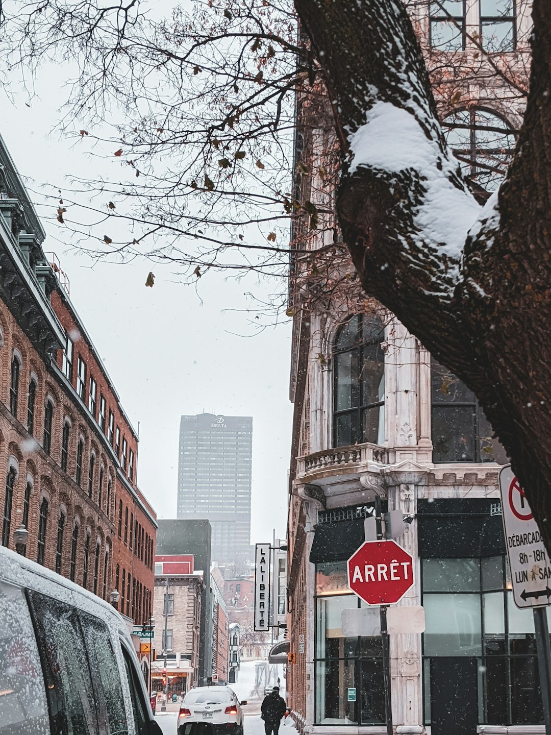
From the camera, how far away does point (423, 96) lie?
4434mm

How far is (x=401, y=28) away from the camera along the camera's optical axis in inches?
177

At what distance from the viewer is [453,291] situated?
3852mm

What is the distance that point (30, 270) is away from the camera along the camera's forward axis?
2983 centimetres

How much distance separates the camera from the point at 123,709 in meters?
7.18

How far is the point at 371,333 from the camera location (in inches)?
867

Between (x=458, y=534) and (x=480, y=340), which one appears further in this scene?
(x=458, y=534)

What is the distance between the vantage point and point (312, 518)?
922 inches

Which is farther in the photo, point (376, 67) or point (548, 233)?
point (376, 67)

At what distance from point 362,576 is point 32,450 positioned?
20.8m

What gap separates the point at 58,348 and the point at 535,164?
29.8m

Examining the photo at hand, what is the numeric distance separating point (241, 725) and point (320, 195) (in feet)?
42.8

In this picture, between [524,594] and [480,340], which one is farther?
[524,594]

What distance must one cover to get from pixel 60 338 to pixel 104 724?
2633 centimetres

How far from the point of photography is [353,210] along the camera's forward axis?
422 cm

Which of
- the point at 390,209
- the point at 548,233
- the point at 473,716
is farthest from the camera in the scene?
the point at 473,716

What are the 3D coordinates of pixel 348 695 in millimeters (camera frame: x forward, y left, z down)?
(20641, -1592, 7141)

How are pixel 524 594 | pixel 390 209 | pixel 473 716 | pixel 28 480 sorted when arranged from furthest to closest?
pixel 28 480, pixel 473 716, pixel 524 594, pixel 390 209

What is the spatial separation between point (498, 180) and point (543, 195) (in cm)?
1010

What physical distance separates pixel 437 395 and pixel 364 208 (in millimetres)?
17732

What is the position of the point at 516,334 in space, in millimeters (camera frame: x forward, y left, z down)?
(3533, -898, -124)

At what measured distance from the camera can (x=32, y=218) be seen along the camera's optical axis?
35.1 metres

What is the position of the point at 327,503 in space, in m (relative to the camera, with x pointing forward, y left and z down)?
(22.61, -1.25, 3.23)
